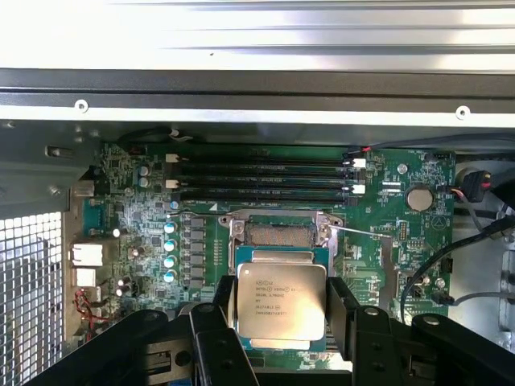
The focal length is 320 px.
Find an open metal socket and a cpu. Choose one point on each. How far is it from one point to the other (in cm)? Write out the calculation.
Open metal socket: at (279, 233), depth: about 26.3 cm
Cpu: at (281, 298), depth: about 14.0 cm
Gap across the image: about 1.7 cm
Depth gap = 26.3 - 14.0 = 12.3 cm
Straight-line distance = sqrt(gap across the image^2 + depth gap^2) = sqrt(1.7^2 + 12.3^2) = 12.4 cm
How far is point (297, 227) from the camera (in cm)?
26.4
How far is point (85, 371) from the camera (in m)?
0.07
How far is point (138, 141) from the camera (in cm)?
26.4
